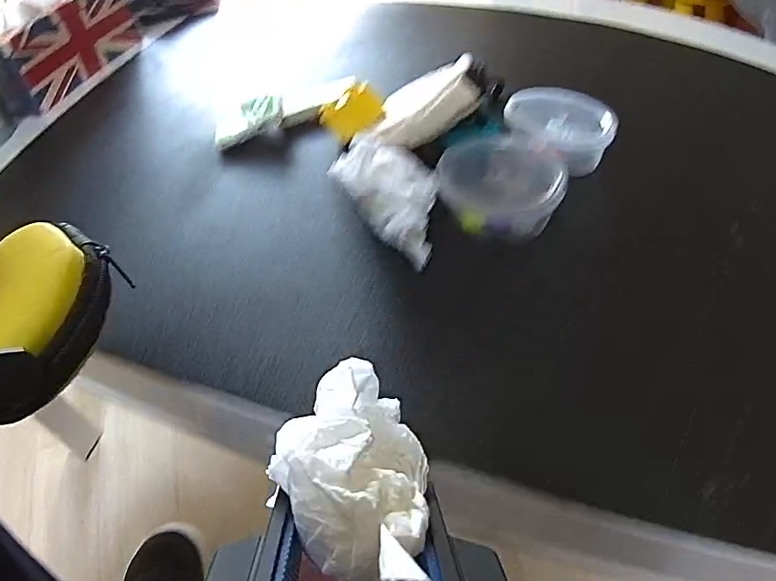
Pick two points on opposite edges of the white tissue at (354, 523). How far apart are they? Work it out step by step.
Actual span: about 2.7 cm
Edges: (305, 548), (424, 489)
Span in pixels = sqrt((424 - 305)^2 + (548 - 489)^2) = 133 px
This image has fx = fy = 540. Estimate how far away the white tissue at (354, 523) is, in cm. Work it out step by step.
Depth = focal length * actual span / span in pixels = 540 * 2.7 / 133 = 11.0 cm
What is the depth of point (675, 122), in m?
0.279
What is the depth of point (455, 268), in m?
0.232
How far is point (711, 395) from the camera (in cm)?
17.8
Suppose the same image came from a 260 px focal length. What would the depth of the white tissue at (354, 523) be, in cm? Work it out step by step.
Depth = focal length * actual span / span in pixels = 260 * 2.7 / 133 = 5.3 cm
